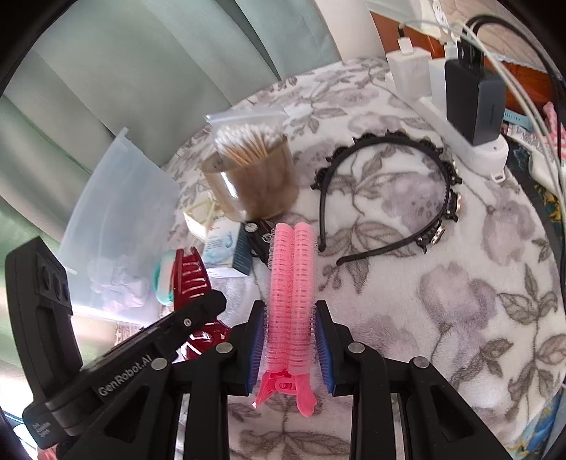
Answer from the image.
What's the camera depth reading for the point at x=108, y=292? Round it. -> 20 cm
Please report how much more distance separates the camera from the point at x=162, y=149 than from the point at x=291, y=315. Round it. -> 33 cm
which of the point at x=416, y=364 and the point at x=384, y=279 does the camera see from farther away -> The point at x=384, y=279
